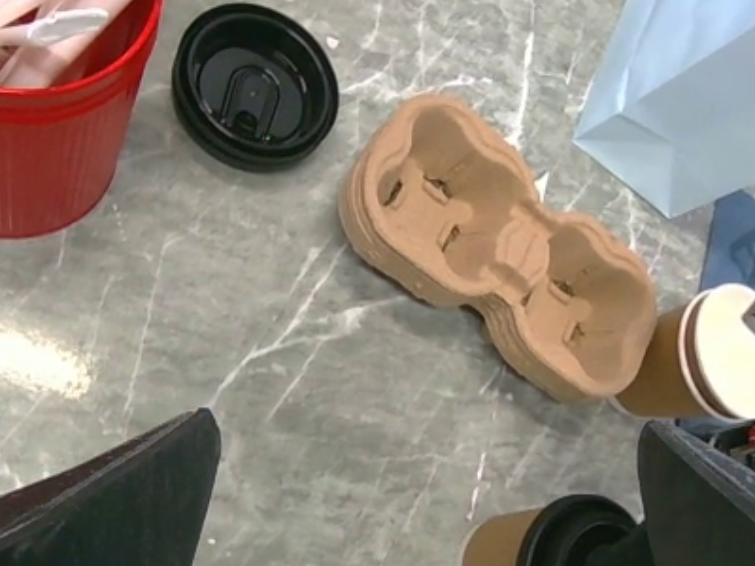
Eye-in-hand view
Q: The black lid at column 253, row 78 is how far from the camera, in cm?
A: The estimated depth of the black lid at column 253, row 78 from the camera is 41.9 cm.
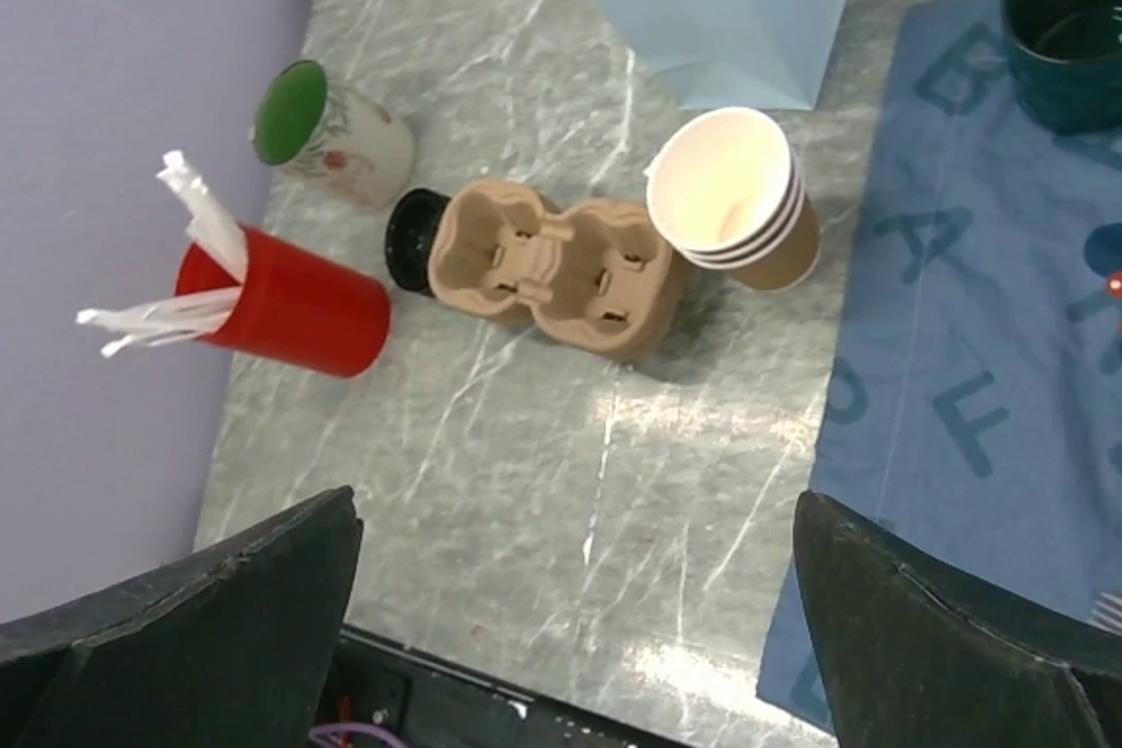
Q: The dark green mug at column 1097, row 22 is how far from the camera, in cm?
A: The estimated depth of the dark green mug at column 1097, row 22 from the camera is 44.9 cm.
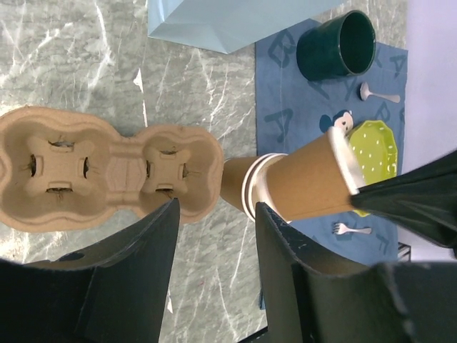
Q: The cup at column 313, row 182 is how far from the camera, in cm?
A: The estimated depth of the cup at column 313, row 182 from the camera is 26.1 cm.
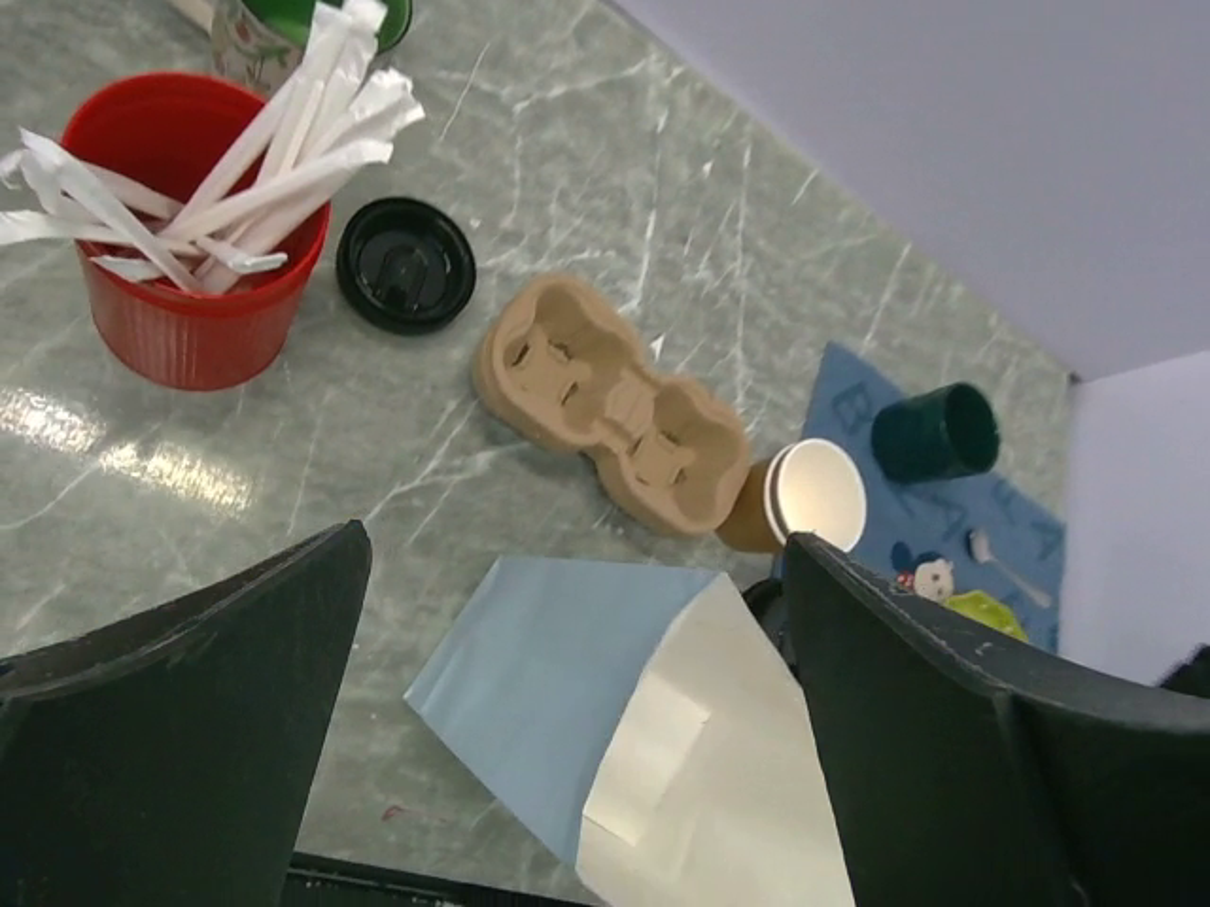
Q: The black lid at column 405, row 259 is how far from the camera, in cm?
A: The estimated depth of the black lid at column 405, row 259 from the camera is 50.0 cm.
